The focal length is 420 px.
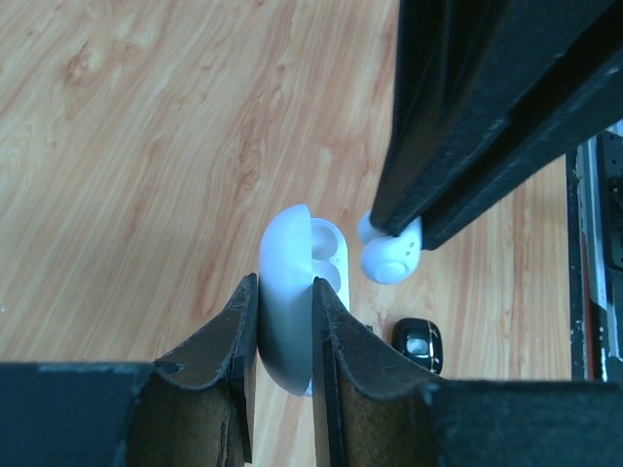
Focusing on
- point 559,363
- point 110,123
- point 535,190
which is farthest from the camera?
point 535,190

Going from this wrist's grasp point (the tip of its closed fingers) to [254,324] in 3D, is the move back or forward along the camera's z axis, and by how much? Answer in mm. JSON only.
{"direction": "back", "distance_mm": 33}

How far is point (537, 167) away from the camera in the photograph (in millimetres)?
103

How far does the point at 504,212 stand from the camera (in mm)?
479

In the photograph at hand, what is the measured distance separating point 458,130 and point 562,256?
0.454 metres

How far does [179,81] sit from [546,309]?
445 mm

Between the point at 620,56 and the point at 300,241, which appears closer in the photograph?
the point at 620,56

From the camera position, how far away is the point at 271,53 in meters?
0.473

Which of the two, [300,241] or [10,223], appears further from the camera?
[10,223]

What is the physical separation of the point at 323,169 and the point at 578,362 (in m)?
0.325

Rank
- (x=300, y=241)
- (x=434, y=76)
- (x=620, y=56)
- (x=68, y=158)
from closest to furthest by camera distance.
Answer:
(x=620, y=56) → (x=434, y=76) → (x=300, y=241) → (x=68, y=158)

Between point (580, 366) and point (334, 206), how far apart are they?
0.298 m

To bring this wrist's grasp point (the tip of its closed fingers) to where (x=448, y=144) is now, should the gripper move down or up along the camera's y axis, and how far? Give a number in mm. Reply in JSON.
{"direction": "up", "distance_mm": 40}

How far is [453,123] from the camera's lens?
0.100 metres

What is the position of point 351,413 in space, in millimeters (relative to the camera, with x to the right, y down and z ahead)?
(6, 29, 69)

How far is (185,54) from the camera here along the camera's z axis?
438 mm

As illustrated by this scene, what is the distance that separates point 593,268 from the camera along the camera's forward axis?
19.19 inches

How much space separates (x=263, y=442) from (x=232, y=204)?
0.203 meters

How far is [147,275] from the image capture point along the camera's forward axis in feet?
1.125

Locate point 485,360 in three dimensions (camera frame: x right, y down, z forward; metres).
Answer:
(0.163, 0.120, 0.402)

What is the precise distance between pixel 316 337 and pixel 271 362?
20mm

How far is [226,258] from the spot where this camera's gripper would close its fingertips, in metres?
0.229

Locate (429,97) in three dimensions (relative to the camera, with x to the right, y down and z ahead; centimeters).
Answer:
(3.2, -3.7, 11.8)

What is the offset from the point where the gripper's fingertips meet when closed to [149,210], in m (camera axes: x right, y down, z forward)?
(-0.135, -0.039, 0.215)

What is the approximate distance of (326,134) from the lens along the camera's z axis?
450 millimetres

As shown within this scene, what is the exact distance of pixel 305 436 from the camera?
13.05 inches

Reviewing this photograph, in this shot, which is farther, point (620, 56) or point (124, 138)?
point (124, 138)
